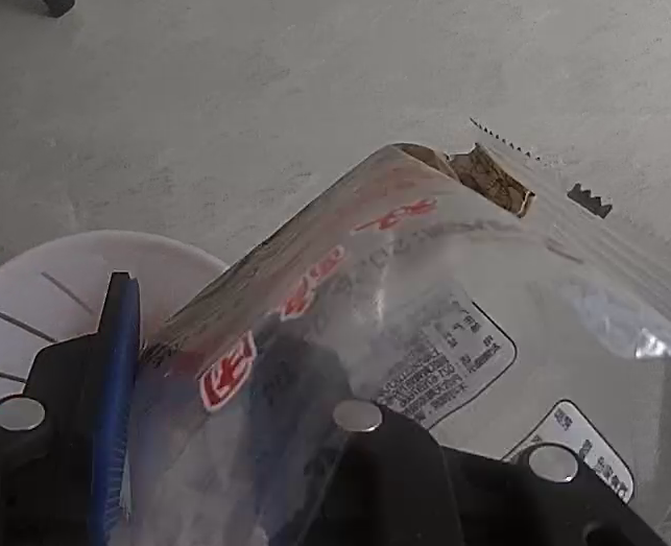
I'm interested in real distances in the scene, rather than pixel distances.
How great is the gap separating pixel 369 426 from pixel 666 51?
3.833 feet

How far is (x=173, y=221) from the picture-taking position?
35.38 inches

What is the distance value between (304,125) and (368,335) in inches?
33.83

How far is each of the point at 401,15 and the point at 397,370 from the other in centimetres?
98.3

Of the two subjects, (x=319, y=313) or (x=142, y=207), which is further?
(x=142, y=207)

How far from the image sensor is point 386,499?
0.075 m

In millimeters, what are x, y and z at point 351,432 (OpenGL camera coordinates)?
(3, -22, -86)

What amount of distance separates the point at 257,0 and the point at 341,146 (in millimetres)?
296

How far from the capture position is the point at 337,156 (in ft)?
3.062

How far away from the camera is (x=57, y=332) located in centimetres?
45.1

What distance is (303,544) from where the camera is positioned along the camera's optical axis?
0.080 m

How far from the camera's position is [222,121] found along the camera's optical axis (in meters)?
0.934

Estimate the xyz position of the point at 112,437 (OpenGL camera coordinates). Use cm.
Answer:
(-2.9, -2.4, -8.3)

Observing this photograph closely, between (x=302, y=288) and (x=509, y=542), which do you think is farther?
(x=302, y=288)

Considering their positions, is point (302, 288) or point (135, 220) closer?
point (302, 288)

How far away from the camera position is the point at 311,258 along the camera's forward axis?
0.380 ft

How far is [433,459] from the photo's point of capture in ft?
0.272
